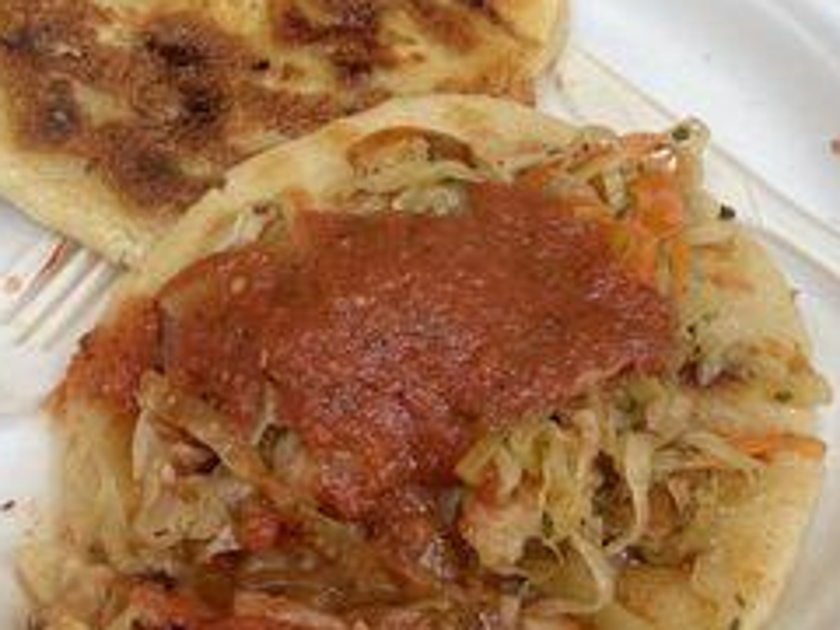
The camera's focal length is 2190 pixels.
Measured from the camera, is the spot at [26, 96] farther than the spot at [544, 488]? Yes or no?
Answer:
Yes
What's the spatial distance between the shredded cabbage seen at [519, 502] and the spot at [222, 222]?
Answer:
8.9 cm
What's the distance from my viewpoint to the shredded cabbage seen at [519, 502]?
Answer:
37.7 cm
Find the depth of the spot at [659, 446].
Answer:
39.5 cm
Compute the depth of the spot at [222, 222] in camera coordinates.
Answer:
42.6 cm
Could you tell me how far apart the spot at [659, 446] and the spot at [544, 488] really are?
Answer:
2.6 cm
